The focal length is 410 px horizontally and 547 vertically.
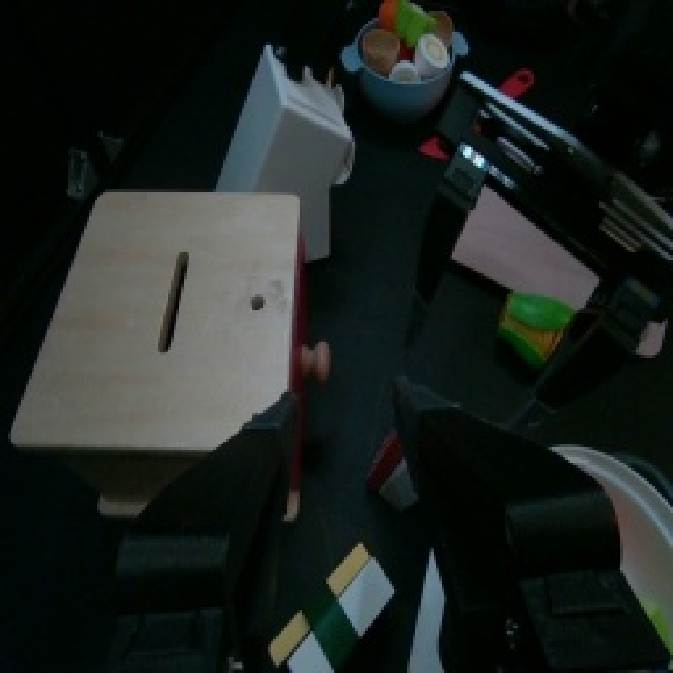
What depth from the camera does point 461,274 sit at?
1.312 feet

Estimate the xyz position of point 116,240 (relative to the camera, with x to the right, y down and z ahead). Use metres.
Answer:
(-0.150, -0.050, 0.277)

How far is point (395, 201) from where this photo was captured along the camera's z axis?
43.7cm

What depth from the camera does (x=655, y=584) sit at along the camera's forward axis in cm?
24.3

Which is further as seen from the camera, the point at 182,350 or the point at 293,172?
the point at 293,172

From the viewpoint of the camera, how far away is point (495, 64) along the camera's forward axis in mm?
549

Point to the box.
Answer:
(164,329)

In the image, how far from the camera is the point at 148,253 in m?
0.272

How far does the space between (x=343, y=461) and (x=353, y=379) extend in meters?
0.055

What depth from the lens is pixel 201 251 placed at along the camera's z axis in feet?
0.893

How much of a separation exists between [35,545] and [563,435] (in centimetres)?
41.1

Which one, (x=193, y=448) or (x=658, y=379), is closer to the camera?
(x=193, y=448)

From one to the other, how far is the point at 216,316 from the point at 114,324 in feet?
0.206

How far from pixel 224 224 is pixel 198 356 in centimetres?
7.9

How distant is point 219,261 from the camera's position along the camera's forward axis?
10.57 inches

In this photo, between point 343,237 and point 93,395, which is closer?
point 93,395

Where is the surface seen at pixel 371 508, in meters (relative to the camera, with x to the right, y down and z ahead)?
(0.026, 0.096, 0.310)

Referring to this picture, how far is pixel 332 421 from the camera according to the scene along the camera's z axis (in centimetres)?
33.9
